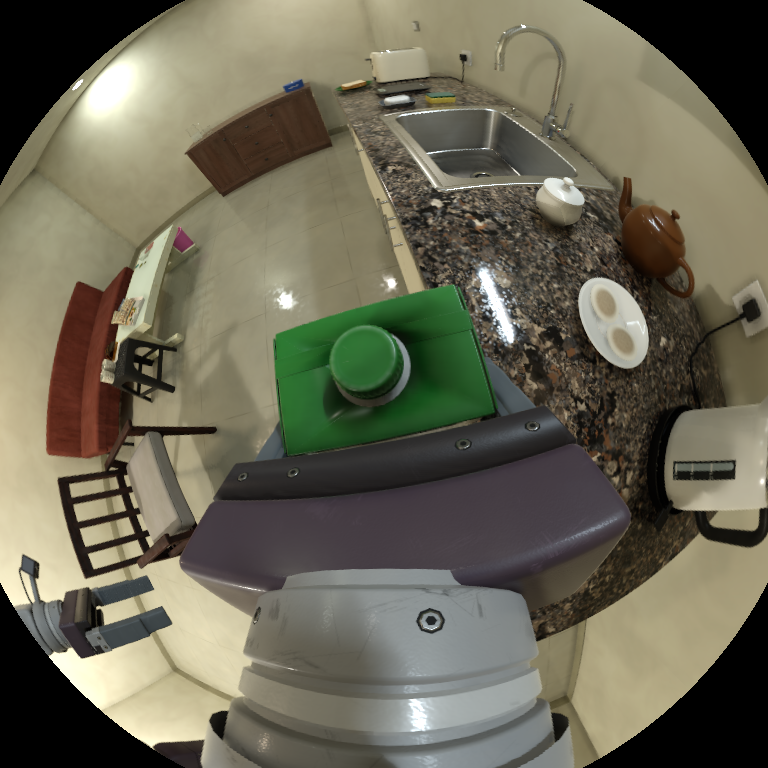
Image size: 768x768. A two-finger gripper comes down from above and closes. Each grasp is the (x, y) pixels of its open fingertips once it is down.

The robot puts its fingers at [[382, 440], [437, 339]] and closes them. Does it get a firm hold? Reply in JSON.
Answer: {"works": false, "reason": "slips"}

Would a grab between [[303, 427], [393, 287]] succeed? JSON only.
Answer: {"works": true}

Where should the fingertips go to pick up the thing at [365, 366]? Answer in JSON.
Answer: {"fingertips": [[323, 406], [417, 327]]}

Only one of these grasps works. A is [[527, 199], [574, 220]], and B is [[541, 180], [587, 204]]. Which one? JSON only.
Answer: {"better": "B", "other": "slips"}

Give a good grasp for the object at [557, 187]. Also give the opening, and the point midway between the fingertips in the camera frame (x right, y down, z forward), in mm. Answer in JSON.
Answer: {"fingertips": [[542, 179], [583, 209]], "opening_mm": 89, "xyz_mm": [300, -320, 282]}

